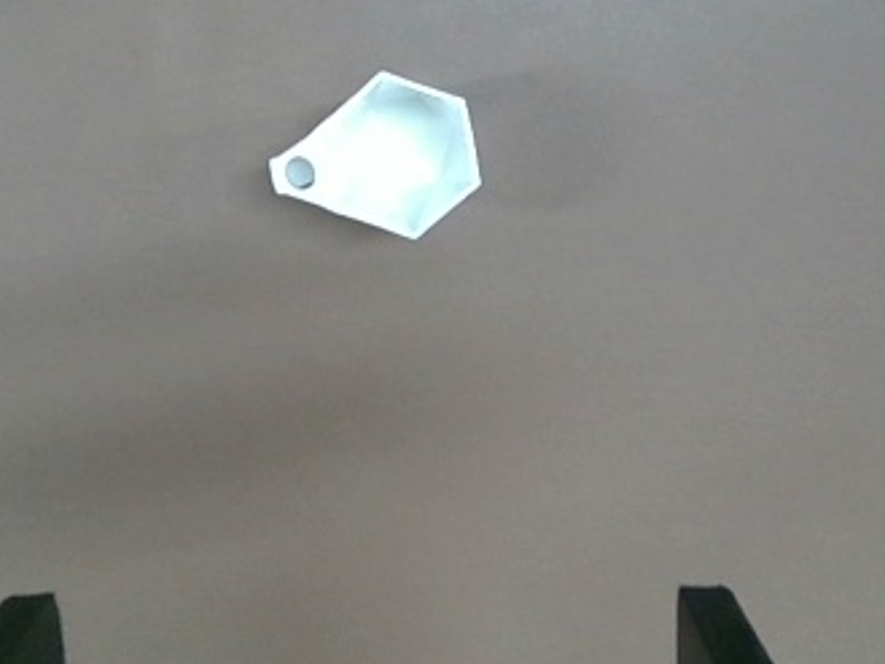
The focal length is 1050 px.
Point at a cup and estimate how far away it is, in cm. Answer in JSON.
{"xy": [386, 157], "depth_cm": 61.6}
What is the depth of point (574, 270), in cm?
64.5
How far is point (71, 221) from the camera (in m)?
0.642
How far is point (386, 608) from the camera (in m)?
0.681
